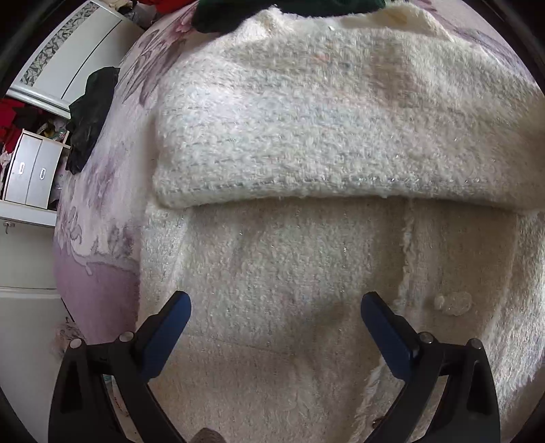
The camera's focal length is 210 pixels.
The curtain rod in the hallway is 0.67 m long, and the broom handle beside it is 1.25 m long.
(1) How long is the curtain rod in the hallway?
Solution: 0.67 m
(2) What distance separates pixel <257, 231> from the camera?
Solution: About 15.7 centimetres.
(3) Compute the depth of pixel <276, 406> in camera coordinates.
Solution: About 12.6 centimetres.
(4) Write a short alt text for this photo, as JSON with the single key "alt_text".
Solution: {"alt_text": "Black gripper fingers above a fuzzy cream garment on a purple floral bed cover, with white furniture to the left."}
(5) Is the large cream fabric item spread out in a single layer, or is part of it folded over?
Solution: Part of it is folded over.
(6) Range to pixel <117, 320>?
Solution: About 24.5 centimetres.
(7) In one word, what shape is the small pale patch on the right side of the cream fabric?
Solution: Round
